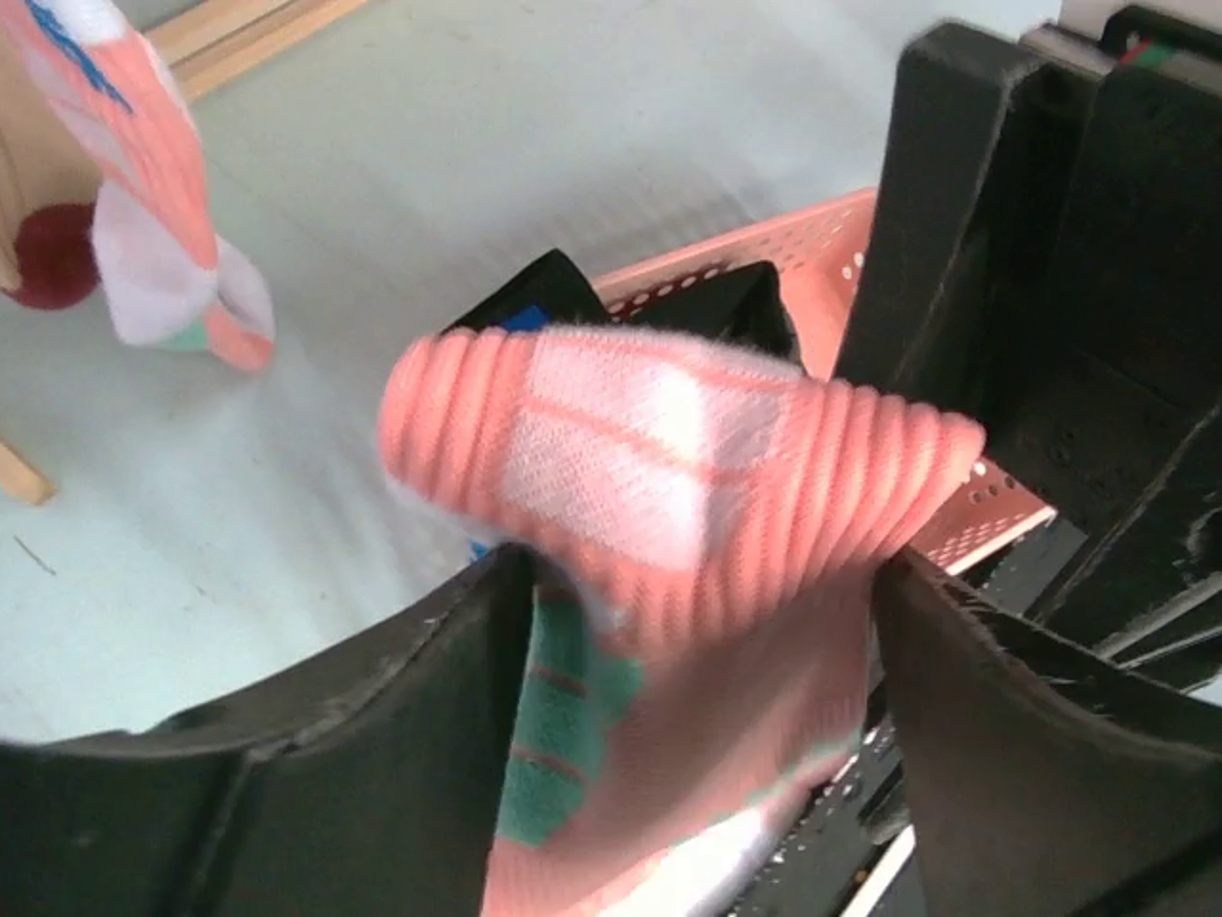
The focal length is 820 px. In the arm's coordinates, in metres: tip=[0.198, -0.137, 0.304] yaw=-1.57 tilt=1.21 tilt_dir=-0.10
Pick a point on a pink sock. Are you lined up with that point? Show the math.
Pink sock: at (720, 482)
Where the gripper would land if it went straight down: (554, 672)
Offset right in the picture ~ -0.005 m (measured in the arm's xy plane; from this camera angle, the point appears right of the landing spot)
Offset up in the picture ~ 0.005 m
Picture right, in the arm's axes = (cos(yaw), sin(yaw)) = (cos(-1.57), sin(-1.57)) = (0.001, -1.000)
Picture up, in the arm's axes = (-sin(yaw), cos(yaw)) = (1.000, 0.001)
Move = offset right * picture right + offset up * picture up = -0.005 * (0.001, -1.000) + 0.005 * (1.000, 0.001) = (0.005, 0.005) m
Target = tip + move = (0.198, -0.137) + (0.005, 0.005) = (0.203, -0.132) m
Length of the move = sqrt(0.005**2 + 0.005**2) = 0.007 m
Lined up (within 0.02 m)? 0.007 < 0.02, so yes
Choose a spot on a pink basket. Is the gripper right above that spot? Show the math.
Pink basket: at (810, 239)
Where the gripper would land if it went straight down: (554, 672)
Offset right in the picture ~ 0.132 m
Offset up in the picture ~ 0.250 m
Picture right, in the arm's axes = (cos(yaw), sin(yaw)) = (cos(-1.57), sin(-1.57)) = (0.001, -1.000)
Picture up, in the arm's axes = (-sin(yaw), cos(yaw)) = (1.000, 0.001)
Move = offset right * picture right + offset up * picture up = 0.132 * (0.001, -1.000) + 0.250 * (1.000, 0.001) = (0.250, -0.132) m
Target = tip + move = (0.198, -0.137) + (0.250, -0.132) = (0.448, -0.269) m
Length of the move = sqrt(0.250**2 + (-0.132)**2) = 0.283 m
Lined up (within 0.02 m)? 0.283 >= 0.02, so no
